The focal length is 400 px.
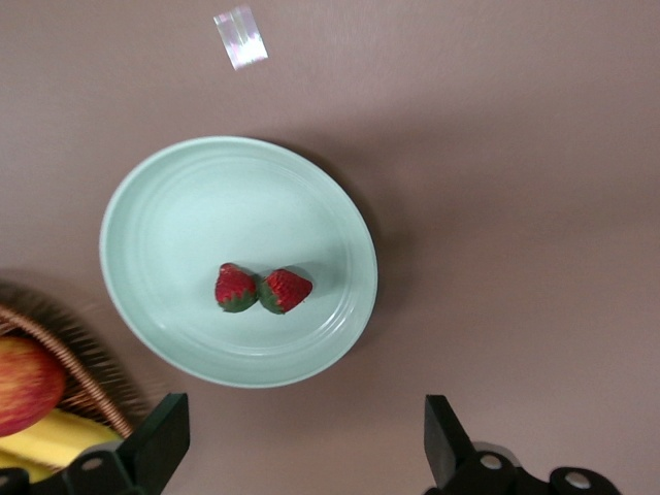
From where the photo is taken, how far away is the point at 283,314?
0.954 feet

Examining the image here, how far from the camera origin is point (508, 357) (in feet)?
1.090

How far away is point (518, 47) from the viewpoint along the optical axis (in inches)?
9.60

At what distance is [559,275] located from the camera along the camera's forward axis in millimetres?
301

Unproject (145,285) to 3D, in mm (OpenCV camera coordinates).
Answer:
(-145, 26, 308)

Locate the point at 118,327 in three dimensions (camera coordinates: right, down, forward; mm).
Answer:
(-184, 64, 339)

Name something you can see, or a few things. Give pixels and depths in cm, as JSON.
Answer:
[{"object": "pale mint-green plate", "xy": [166, 207], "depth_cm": 28.9}]

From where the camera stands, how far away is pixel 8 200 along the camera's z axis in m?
0.300

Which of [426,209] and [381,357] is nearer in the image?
[426,209]

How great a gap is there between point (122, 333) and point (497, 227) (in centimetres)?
31.8

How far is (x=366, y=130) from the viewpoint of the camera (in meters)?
0.268

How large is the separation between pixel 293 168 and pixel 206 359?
0.569 ft

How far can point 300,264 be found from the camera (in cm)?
30.3

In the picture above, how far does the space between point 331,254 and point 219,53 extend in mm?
154

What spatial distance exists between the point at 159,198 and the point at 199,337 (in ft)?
0.386

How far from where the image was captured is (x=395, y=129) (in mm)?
266

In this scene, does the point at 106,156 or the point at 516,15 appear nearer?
the point at 516,15

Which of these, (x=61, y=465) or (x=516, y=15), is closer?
(x=516, y=15)
